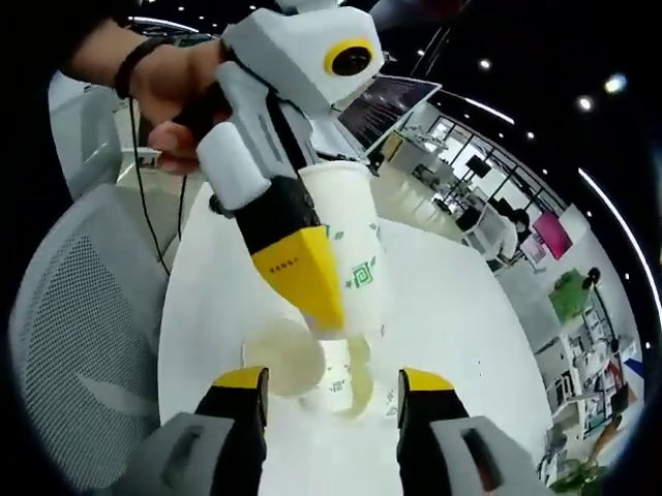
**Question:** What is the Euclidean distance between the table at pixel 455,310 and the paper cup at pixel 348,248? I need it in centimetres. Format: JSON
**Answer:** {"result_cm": 52.2}

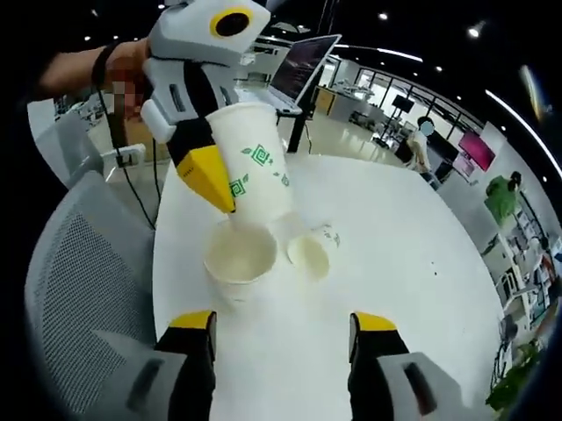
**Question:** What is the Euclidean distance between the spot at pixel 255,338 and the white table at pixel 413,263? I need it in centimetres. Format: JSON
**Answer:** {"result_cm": 38.8}

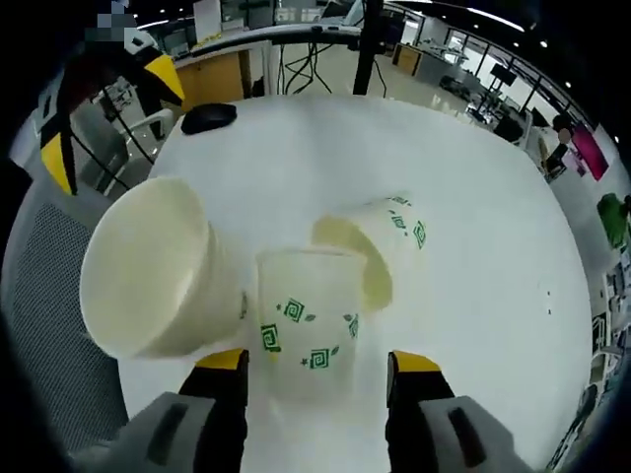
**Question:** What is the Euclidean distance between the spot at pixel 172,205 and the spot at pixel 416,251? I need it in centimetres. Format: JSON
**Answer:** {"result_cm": 14.6}

